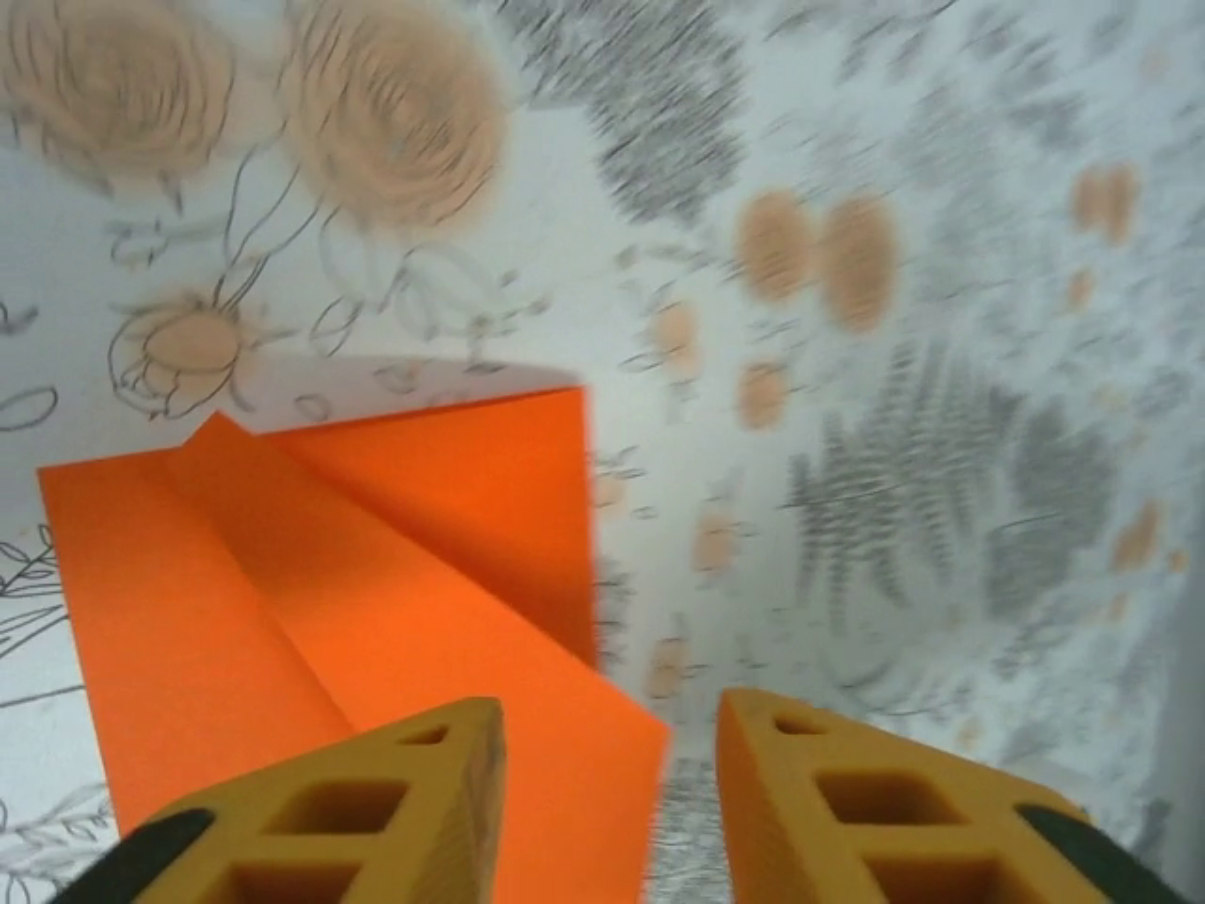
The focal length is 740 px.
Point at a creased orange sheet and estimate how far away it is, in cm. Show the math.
Location: (260, 620)
Opposite edges: (83, 663), (578, 659)
Size in pixels = √((578 - 83)² + (663 - 659)²) = 495 px
Real size ≈ 9.3 cm
Distance = focal length × real size / size in pixels = 740 × 9.3 / 495 = 13.9 cm
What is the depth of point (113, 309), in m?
0.108
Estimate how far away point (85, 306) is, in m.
0.106
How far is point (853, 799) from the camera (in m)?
0.070
